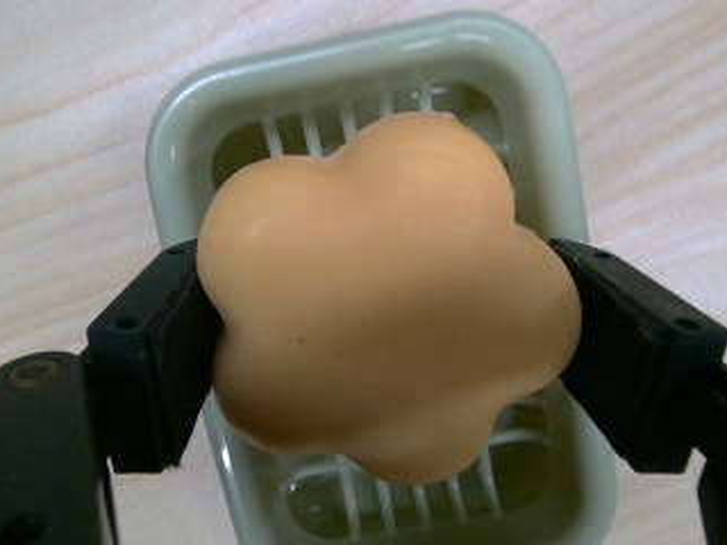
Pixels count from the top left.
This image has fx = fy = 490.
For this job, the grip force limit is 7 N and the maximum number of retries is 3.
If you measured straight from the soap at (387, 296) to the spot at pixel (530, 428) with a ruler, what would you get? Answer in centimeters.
roughly 7 centimeters

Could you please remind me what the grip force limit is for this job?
The grip force limit for this job is 7 N.

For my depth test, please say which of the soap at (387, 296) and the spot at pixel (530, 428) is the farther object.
the spot at pixel (530, 428)

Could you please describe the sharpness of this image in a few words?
Slightly soft and a bit grainy.

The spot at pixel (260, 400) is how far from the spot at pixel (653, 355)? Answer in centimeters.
roughly 6 centimeters

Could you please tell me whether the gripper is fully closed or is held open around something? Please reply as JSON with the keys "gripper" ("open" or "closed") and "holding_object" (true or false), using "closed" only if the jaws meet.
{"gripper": "open", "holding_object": true}

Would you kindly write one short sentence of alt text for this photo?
A robot gripper holds an orange, flower-shaped object over a pale green slatted dish.

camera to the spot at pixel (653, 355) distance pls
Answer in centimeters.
roughly 7 centimeters

